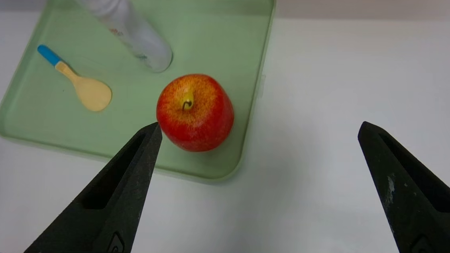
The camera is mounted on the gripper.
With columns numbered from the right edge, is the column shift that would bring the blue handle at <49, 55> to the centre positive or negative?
negative
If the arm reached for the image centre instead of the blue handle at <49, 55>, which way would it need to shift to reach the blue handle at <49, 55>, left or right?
left
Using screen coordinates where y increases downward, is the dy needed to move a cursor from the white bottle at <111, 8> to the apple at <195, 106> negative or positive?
positive
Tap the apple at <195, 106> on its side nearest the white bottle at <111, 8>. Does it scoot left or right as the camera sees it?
right
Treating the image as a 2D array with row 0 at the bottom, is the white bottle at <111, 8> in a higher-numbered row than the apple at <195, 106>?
yes
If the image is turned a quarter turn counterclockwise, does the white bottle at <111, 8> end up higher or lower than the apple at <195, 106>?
lower
